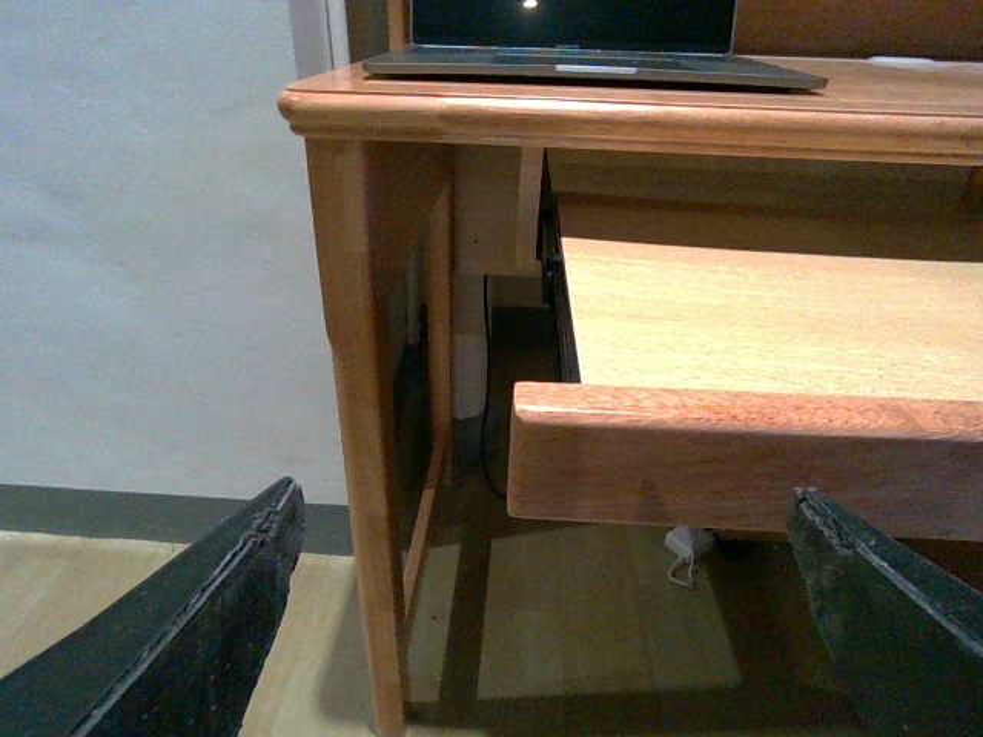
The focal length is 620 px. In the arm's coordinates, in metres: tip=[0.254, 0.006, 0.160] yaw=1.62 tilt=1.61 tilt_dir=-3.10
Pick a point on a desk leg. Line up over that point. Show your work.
Desk leg: at (361, 432)
Spot straight below the gripper: (524, 711)
Offset right in the image: about -0.101 m
Offset up in the image: about 0.323 m
Image right, in the arm's axes = (cos(yaw), sin(yaw)) = (cos(1.62), sin(1.62)) = (-0.049, 0.999)
Image up, in the arm's axes = (-sin(yaw), cos(yaw)) = (-0.999, -0.049)
Move = offset right * image right + offset up * image up = -0.101 * (-0.049, 0.999) + 0.323 * (-0.999, -0.049) = (-0.318, -0.117) m
New position = tip + move = (0.254, 0.006) + (-0.318, -0.117) = (-0.064, -0.111) m
Length of the move = sqrt((-0.318)^2 + (-0.117)^2) = 0.339 m
Already lined up (within 0.02 m)? 0.339 >= 0.02, so no
